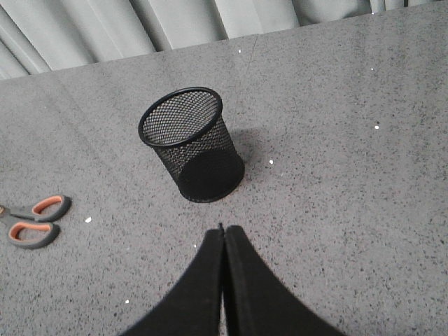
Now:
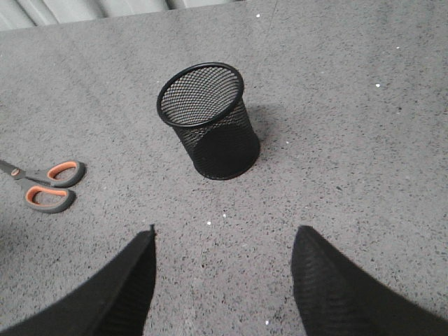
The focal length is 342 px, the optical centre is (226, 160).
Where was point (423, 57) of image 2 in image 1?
[396, 76]
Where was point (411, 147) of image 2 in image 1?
[391, 157]
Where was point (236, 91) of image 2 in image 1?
[215, 111]
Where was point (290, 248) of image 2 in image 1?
[277, 264]
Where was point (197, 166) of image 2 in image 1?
[182, 190]
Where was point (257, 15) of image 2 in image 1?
[239, 51]
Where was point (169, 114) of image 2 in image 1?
[150, 137]
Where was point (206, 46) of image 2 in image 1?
[190, 81]
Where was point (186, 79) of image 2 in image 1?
[168, 104]
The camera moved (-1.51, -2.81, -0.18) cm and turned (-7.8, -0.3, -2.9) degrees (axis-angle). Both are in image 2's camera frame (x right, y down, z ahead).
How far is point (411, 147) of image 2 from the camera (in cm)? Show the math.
Same point in image 1: (391, 157)
Lens distortion: small
With the camera's turn undone = (391, 157) rotated by (7.8, 0.3, 2.9) degrees = (396, 119)
Shift in y = 119 - 147 = -28 px
Pixels from centre = 119 - 160 = -41 px
Depth = (focal length · move down - pixels from centre · move ahead) / shift = (342 · (-2.81) - (-41) · (-0.18)) / (-28) = (-961.02 - 7.38) / (-28) = -968.4 / (-28) = 34.6 cm
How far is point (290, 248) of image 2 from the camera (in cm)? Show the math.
Same point in image 1: (277, 264)
Lens distortion: small
With the camera's turn undone = (277, 264) rotated by (7.8, 0.3, 2.9) degrees = (273, 217)
Shift in y = 217 - 248 = -31 px
Pixels from centre = 217 - 160 = 57 px
Depth = (focal length · move down - pixels from centre · move ahead) / shift = (342 · (-2.81) - 57 · (-0.18)) / (-31) = (-961.02 - (-10.26)) / (-31) = -950.76 / (-31) = 30.7 cm
